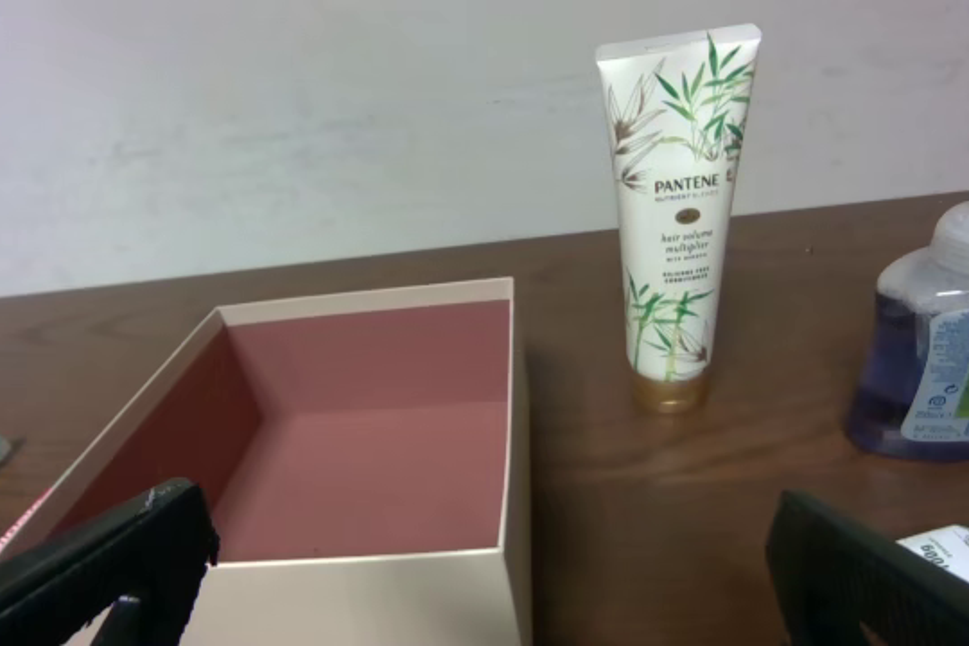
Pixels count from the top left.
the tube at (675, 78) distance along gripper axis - 0.220 metres.
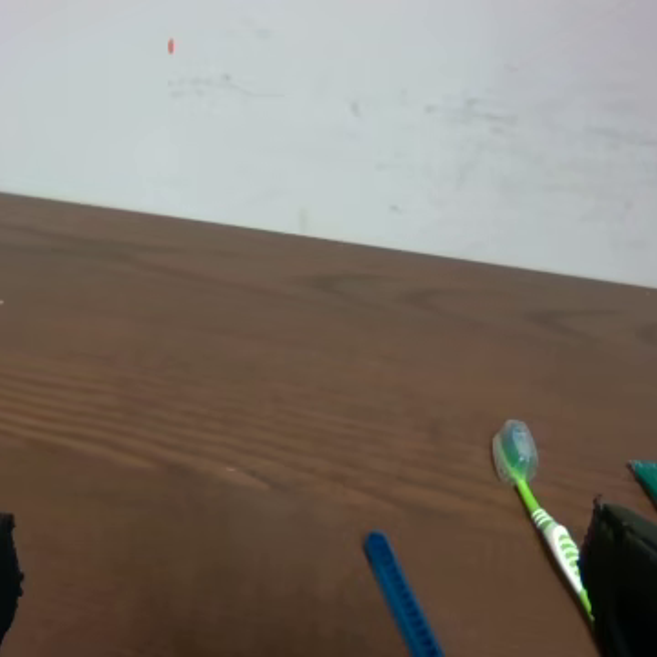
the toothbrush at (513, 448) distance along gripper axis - 0.207 metres.
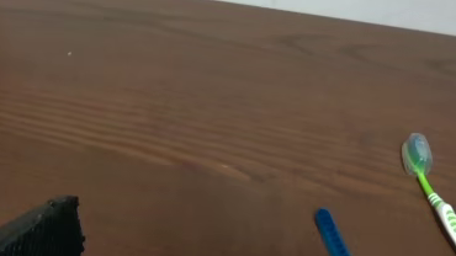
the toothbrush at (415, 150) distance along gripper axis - 0.208 metres.
